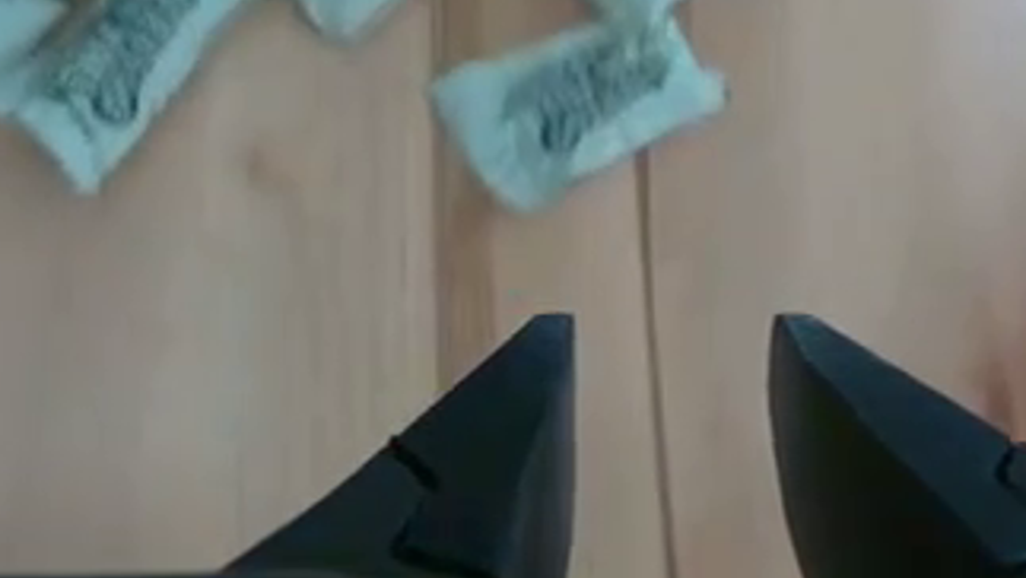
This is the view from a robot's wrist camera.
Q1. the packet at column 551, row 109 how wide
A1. Roughly 3.0 centimeters.

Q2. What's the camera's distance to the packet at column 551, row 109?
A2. Looks like 21.7 centimeters.

